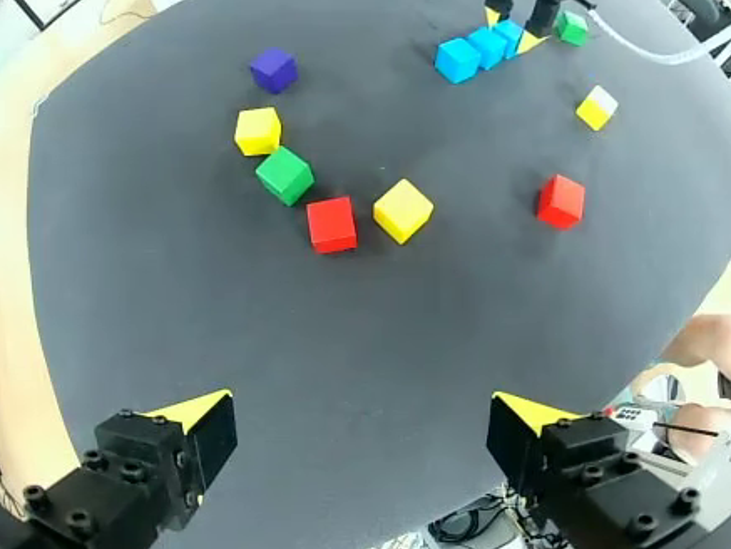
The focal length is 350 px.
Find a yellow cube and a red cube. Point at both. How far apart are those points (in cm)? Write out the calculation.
Yellow cube: at (402, 210), depth ≈ 24.0 cm
Red cube: at (332, 223), depth ≈ 24.0 cm
Offset across the image ≈ 4.9 cm
Depth offset = 24.0 − 24.0 = 0.0 cm
Total distance = √(offset across the image² + depth offset²) = √(4.9² + 0.0²) = 4.9 cm
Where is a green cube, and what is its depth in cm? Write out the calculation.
Location: (283, 173)
Opposite edges: (270, 190), (301, 159)
Span in pixels = √((301 − 270)² + (190 − 159)²) = 44 px
True span ≈ 3.2 cm
Depth = focal length × true span ÷ span in pixels = 350 × 3.2 ÷ 44 = 25.5 cm
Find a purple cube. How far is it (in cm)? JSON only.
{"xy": [275, 67], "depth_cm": 27.6}
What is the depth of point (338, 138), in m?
0.29
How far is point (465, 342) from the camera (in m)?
0.25
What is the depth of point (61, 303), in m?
0.27
